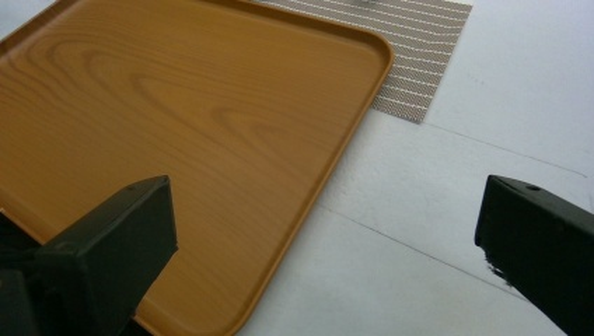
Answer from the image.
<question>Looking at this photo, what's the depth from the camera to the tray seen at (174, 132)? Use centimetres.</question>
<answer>24.1 cm</answer>
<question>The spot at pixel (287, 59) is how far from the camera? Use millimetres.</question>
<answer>266 mm</answer>
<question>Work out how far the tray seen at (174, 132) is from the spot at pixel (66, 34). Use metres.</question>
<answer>0.212 m</answer>
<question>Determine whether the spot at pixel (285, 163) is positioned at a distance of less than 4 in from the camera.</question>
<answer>no</answer>
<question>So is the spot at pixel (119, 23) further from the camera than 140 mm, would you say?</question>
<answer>yes</answer>
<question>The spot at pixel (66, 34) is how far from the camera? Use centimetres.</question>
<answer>32.8 cm</answer>
